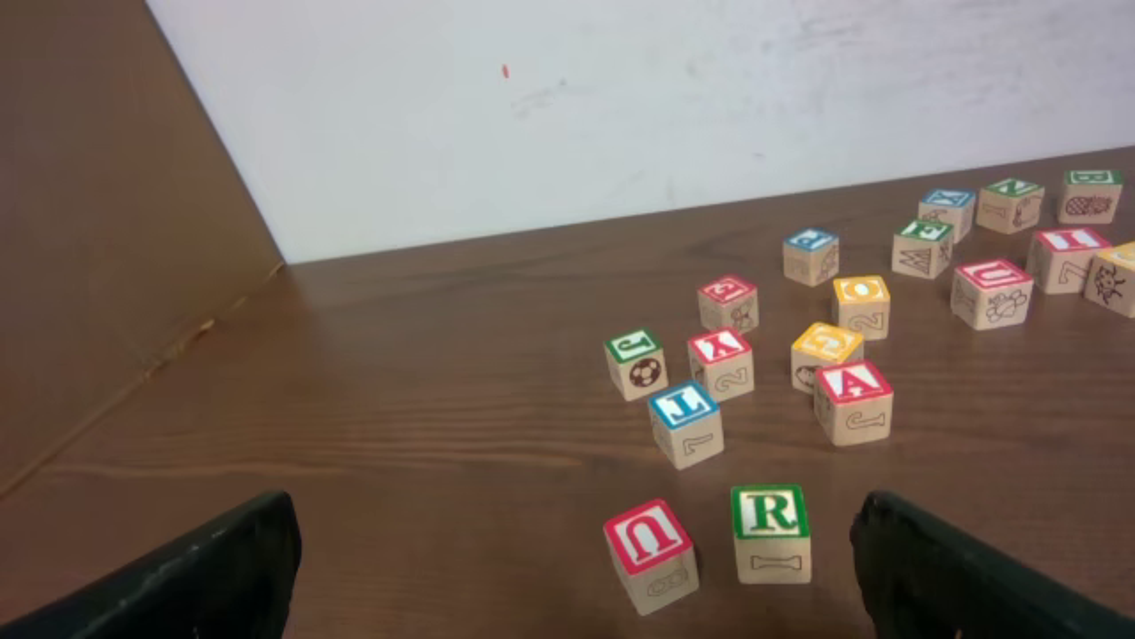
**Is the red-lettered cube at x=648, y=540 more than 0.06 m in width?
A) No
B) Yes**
A

